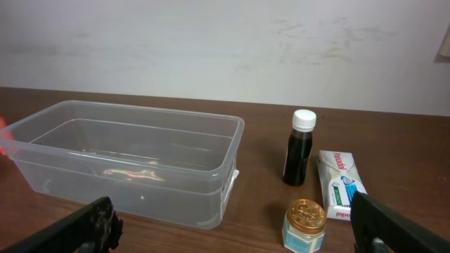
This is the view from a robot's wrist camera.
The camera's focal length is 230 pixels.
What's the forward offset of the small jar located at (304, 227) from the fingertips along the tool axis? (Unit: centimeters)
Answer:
9.1 cm more.
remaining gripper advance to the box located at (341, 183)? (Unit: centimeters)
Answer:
Approx. 17.5 cm.
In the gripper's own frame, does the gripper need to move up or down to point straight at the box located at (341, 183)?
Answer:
In gripper coordinates, the vertical direction toward the box located at (341, 183) is down.
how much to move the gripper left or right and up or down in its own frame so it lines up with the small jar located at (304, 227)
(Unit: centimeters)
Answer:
To line the gripper up with the small jar located at (304, 227) in its own frame, it should move 7.9 cm to the right and 11.3 cm down.
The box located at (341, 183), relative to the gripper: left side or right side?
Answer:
Right.
